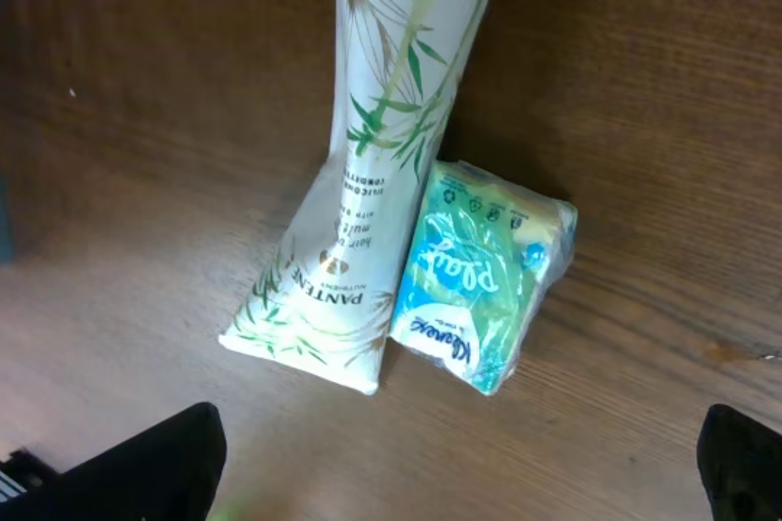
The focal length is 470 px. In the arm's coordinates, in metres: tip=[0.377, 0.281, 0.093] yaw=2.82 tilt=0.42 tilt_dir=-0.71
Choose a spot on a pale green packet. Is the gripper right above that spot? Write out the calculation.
Pale green packet: at (490, 255)
Spot straight below the gripper: (537, 309)
Offset right in the picture ~ -0.016 m
Offset up in the picture ~ 0.018 m
Picture right, in the arm's axes = (cos(yaw), sin(yaw)) = (cos(2.82), sin(2.82)) = (-0.949, 0.316)
Picture up, in the arm's axes = (-sin(yaw), cos(yaw)) = (-0.316, -0.949)
Move = offset right * picture right + offset up * picture up = -0.016 * (-0.949, 0.316) + 0.018 * (-0.316, -0.949) = (0.009, -0.022) m
New position = tip + move = (0.377, 0.281) + (0.009, -0.022) = (0.386, 0.259) m
Distance to move = sqrt(0.009**2 + (-0.022)**2) = 0.024 m
Lined up (within 0.02 m)? 0.024 >= 0.02, so no
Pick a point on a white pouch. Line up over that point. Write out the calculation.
White pouch: at (312, 319)
Spot straight below the gripper: (537, 309)
Offset right in the picture ~ -0.088 m
Offset up in the picture ~ -0.015 m
Picture right, in the arm's axes = (cos(yaw), sin(yaw)) = (cos(2.82), sin(2.82)) = (-0.949, 0.316)
Picture up, in the arm's axes = (-sin(yaw), cos(yaw)) = (-0.316, -0.949)
Move = offset right * picture right + offset up * picture up = -0.088 * (-0.949, 0.316) + (-0.015) * (-0.316, -0.949) = (0.088, -0.014) m
New position = tip + move = (0.377, 0.281) + (0.088, -0.014) = (0.465, 0.267) m
Distance to move = sqrt(0.088**2 + (-0.014)**2) = 0.089 m
Lined up to begin with (within 0.02 m)? 0.089 >= 0.02, so no
